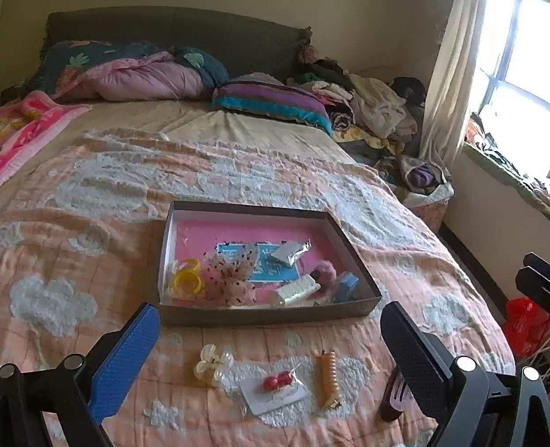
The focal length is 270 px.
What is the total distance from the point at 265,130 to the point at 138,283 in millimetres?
891

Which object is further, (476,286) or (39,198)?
(476,286)

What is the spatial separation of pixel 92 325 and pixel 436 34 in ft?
8.796

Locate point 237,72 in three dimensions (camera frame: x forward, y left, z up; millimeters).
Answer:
(1818, 277, 1135)

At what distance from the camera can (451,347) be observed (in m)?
0.361

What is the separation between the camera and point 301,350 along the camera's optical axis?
314 millimetres

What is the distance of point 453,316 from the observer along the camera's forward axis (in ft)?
1.399

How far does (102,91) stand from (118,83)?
0.093m

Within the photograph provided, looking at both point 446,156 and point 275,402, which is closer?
point 275,402

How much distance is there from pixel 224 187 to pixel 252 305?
34.2 cm

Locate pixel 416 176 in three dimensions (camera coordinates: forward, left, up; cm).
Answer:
(153.5, -88.5, 29.6)

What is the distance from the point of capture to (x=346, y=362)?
0.312m

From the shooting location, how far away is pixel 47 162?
50.4 centimetres

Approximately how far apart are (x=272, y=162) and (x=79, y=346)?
68.9cm

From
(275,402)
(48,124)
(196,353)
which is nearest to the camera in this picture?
(275,402)

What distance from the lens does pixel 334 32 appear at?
189.9 cm

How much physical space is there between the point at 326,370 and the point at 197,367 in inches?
6.04

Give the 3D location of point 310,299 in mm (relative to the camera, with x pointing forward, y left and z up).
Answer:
(380, -51, -109)

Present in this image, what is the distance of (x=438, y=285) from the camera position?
0.495 metres

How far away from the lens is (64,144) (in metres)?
0.611

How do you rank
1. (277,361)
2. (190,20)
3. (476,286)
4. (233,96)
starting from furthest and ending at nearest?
(190,20), (476,286), (233,96), (277,361)

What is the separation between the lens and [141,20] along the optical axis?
4.698 ft

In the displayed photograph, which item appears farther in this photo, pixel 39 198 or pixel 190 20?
pixel 190 20
